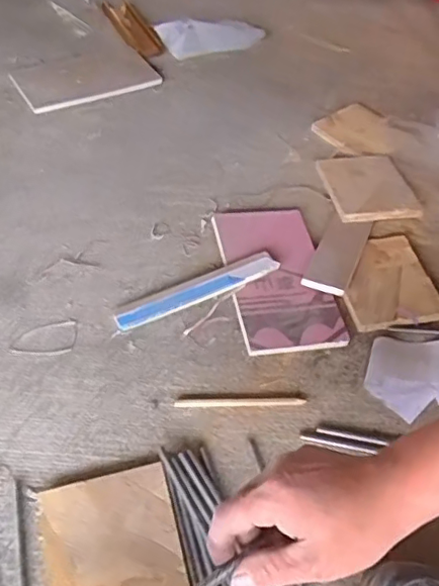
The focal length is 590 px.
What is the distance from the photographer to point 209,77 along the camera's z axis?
106.4 cm

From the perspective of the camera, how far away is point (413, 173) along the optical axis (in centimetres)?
88.3

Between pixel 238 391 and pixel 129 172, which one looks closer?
pixel 238 391

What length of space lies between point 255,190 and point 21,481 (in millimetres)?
502

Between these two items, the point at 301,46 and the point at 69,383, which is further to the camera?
the point at 301,46

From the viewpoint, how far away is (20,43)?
1.095 meters

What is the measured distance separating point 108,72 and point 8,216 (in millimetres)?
411

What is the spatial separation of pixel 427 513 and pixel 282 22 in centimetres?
117.0

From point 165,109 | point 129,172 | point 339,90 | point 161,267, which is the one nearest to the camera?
point 161,267

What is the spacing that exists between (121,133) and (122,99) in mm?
89

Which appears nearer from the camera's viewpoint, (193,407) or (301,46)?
(193,407)

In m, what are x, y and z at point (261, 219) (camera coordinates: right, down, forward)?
(0.056, -0.097, 0.777)

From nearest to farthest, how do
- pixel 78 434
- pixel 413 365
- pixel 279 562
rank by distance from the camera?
1. pixel 279 562
2. pixel 78 434
3. pixel 413 365

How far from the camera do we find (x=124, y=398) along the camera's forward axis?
597mm

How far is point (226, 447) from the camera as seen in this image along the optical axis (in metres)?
0.566

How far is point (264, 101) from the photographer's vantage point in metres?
1.032

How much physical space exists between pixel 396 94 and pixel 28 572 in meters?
0.978

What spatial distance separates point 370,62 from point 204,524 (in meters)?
0.963

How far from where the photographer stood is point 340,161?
0.865 m

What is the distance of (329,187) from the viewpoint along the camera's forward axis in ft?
2.702

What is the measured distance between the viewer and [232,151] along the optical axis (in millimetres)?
907

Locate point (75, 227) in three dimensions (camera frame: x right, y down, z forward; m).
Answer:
(-0.185, -0.084, 0.765)

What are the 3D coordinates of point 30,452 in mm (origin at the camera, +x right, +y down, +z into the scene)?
(-174, 147, 552)
